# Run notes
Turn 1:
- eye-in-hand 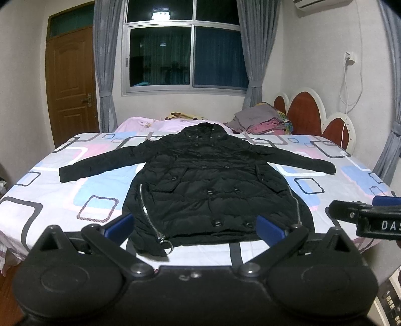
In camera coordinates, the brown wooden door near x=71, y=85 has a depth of 5.9 ft.
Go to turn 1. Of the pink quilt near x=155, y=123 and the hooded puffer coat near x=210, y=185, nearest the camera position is the hooded puffer coat.
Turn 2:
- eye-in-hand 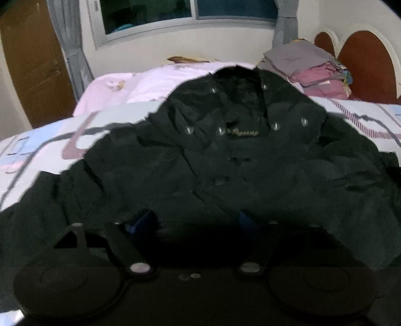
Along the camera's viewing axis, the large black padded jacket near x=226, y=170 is 0.6 ft out.
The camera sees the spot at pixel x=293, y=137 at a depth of 0.7 ft.
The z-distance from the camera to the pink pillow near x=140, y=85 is 1.8 ft.
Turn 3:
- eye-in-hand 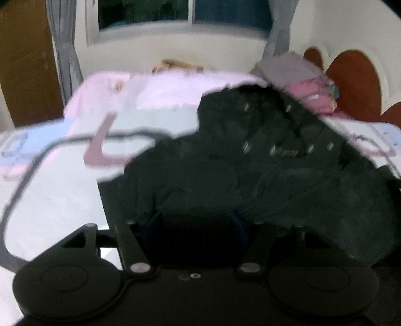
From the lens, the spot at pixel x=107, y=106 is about 2.2 ft away.
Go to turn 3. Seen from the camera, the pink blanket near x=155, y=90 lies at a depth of 1.7 ft.
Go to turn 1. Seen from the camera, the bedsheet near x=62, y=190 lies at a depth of 1.6 ft.
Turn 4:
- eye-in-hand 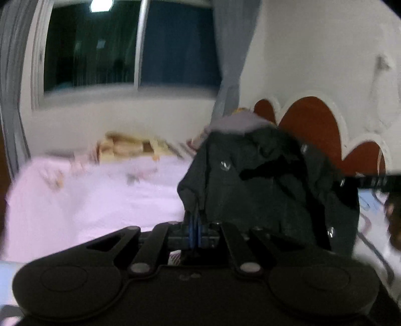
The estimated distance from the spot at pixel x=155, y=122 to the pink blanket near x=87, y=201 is 3.8 ft.
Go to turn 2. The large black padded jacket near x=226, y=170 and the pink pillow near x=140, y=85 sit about 1.7 ft from each other.
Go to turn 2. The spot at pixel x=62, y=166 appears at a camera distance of 0.8 ft.
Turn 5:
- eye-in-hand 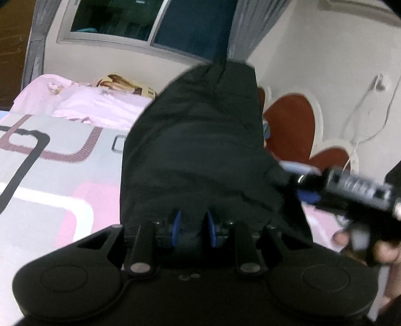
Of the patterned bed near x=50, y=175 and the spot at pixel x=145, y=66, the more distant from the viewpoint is the spot at pixel x=145, y=66.
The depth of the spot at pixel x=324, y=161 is 3.4 ft.
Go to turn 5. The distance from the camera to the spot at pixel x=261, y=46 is 5.1 ft.
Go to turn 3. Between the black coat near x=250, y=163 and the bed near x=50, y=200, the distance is 0.9 ft.
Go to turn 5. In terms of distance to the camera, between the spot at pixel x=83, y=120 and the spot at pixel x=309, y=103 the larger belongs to the spot at pixel x=309, y=103.
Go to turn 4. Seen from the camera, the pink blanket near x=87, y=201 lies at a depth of 1.4 ft.
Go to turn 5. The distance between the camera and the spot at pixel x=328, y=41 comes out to 3.2 ft.
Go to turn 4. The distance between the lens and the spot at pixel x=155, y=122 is 4.9 ft.
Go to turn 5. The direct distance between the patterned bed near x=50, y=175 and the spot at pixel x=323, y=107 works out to 5.1 ft.
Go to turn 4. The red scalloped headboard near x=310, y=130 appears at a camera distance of 3.9 ft.
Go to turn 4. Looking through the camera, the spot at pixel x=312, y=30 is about 3.2 ft away.
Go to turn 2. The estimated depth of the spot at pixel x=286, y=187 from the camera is 0.5 ft.
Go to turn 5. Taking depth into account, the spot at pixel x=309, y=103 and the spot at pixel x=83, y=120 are 4.6 ft apart.
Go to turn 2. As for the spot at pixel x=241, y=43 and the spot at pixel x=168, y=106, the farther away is the spot at pixel x=241, y=43.
